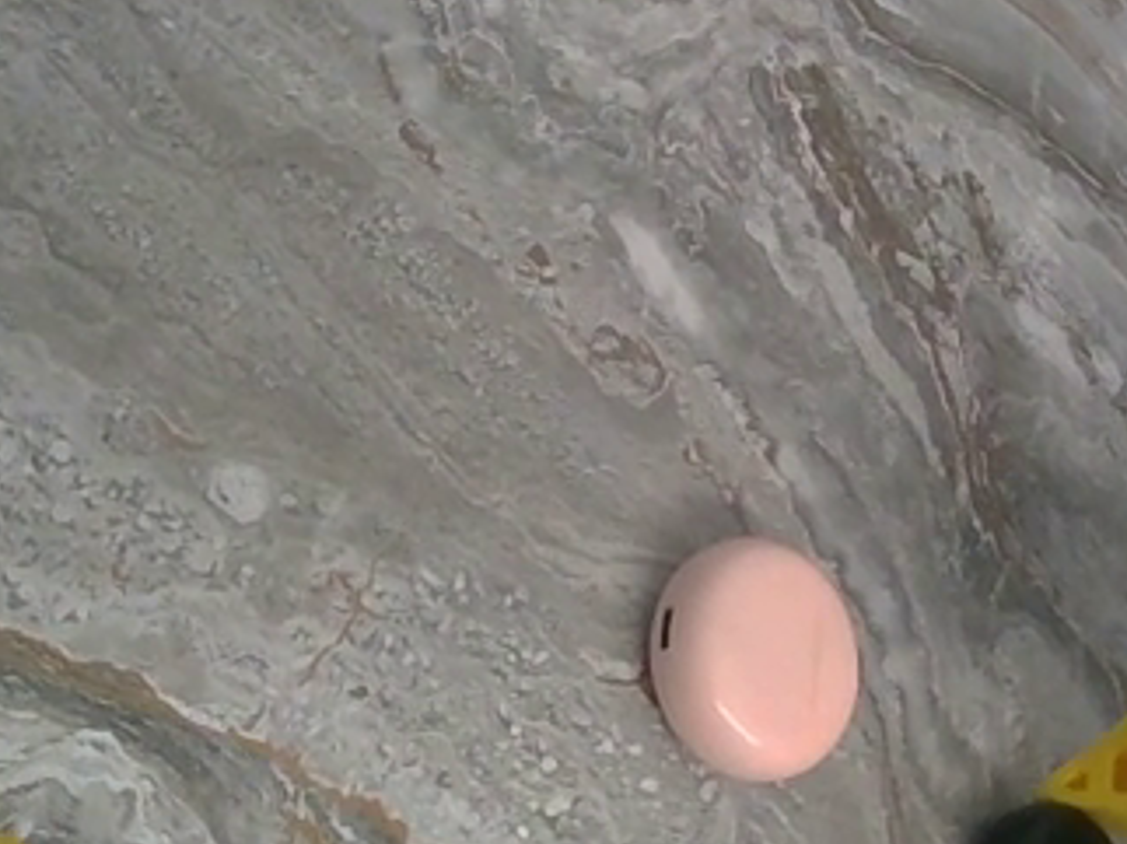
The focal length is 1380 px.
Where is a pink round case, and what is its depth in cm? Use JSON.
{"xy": [754, 656], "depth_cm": 27.5}
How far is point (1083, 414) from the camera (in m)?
0.421
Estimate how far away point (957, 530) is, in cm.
36.2
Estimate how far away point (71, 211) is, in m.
0.224
